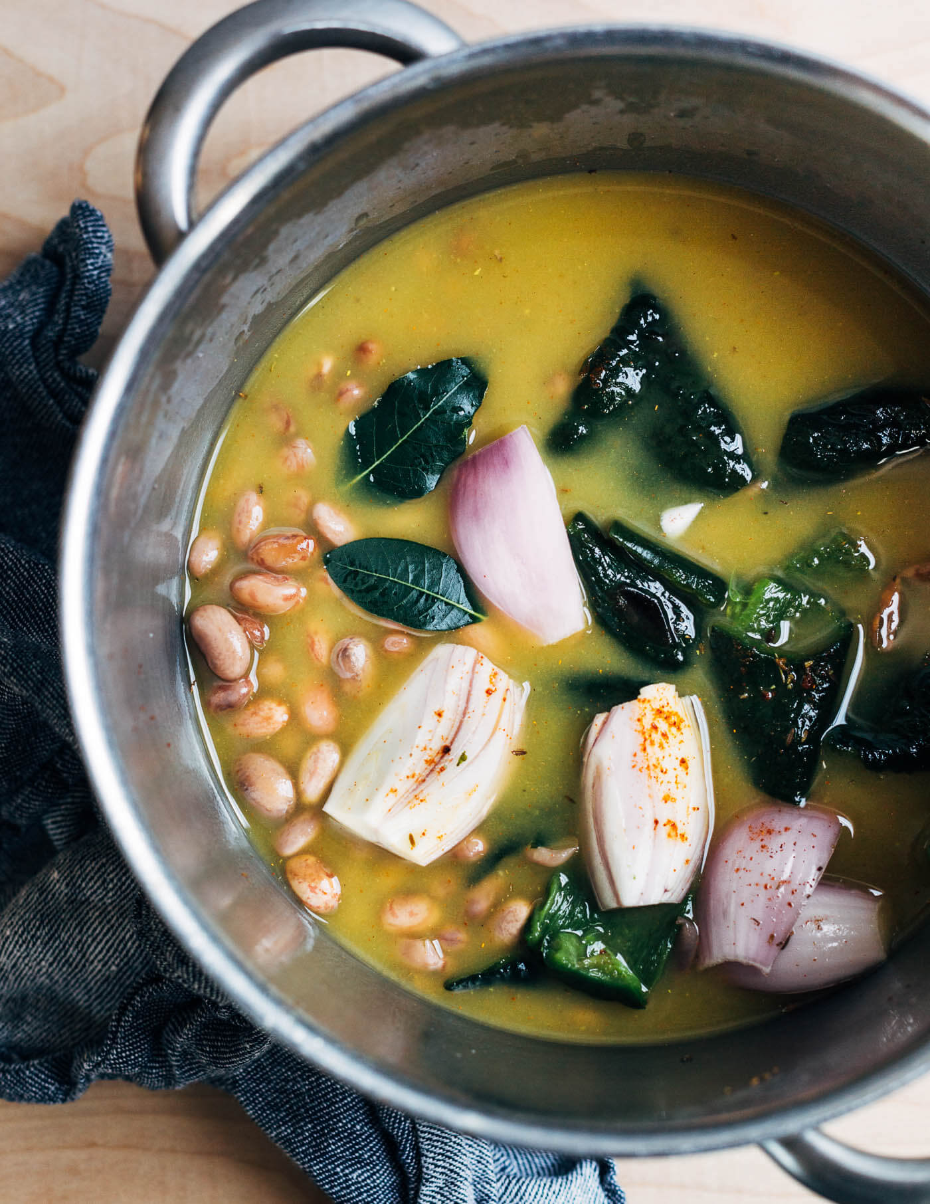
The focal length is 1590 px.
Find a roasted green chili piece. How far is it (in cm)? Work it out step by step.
Pixel: (667, 397)
Edges: (602, 343), (746, 483)
Span in the image = √((746 − 602)² + (483 − 343)²) = 201 px
Actual span ≈ 4.2 cm
Distance from the camera = focal length × actual span ÷ span in the image = 1590 × 4.2 ÷ 201 = 33.2 cm
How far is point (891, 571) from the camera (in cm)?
33.6
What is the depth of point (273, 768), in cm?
33.4
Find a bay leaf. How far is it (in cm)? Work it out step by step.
Pixel: (403, 583)
Edges: (326, 554), (483, 615)
Span in the image = √((483 − 326)² + (615 − 554)²) = 168 px
Actual span ≈ 3.5 cm
Distance from the camera = focal length × actual span ÷ span in the image = 1590 × 3.5 ÷ 168 = 33.1 cm
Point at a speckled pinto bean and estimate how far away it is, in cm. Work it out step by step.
Pixel: (220, 640)
Edges: (198, 606), (241, 676)
Span in the image = √((241 − 198)² + (676 − 606)²) = 82 px
Actual span ≈ 1.7 cm
Distance from the camera = focal length × actual span ÷ span in the image = 1590 × 1.7 ÷ 82 = 33.0 cm
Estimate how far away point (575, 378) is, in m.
0.335
